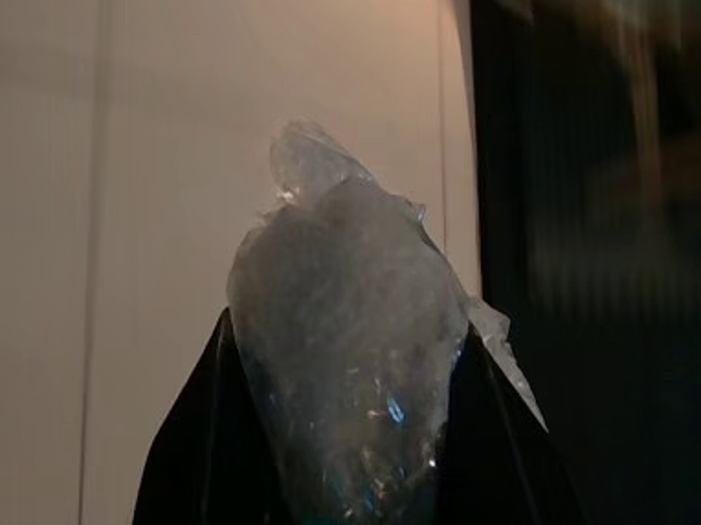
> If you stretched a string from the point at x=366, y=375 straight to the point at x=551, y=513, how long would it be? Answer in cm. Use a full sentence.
Taking depth into account, the point at x=366, y=375 and the point at x=551, y=513 are 2.0 cm apart.
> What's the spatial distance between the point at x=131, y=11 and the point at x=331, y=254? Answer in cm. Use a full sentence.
The actual distance between the point at x=131, y=11 and the point at x=331, y=254 is close to 86.6 cm.
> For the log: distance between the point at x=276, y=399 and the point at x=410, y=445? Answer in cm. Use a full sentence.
The estimated distance from the point at x=410, y=445 to the point at x=276, y=399 is 1.3 cm.
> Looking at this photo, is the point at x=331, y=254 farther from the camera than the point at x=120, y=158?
no
